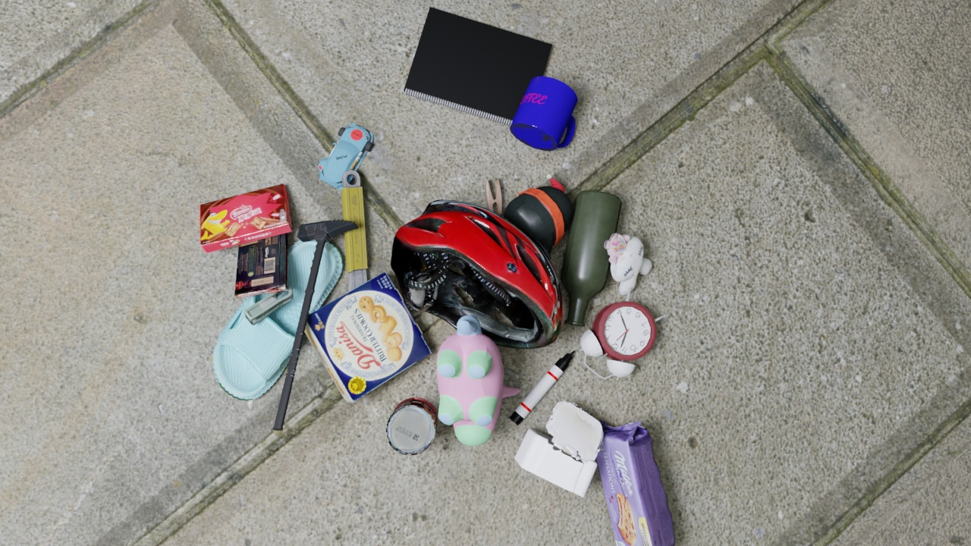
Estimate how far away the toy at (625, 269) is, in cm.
106.5
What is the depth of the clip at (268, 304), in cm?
100.6
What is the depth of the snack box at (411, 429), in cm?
101.7
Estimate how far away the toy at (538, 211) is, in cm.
106.9
